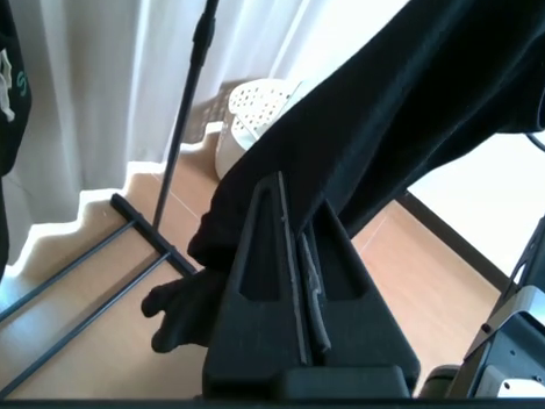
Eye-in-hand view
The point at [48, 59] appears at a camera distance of 2 feet.
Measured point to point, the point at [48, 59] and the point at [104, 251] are 2 feet apart.
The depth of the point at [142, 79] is 3 feet.
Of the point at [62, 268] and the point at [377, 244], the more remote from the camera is the point at [377, 244].
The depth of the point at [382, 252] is 5 feet.
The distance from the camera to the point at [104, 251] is 4 feet.
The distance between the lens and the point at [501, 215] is 5 feet.
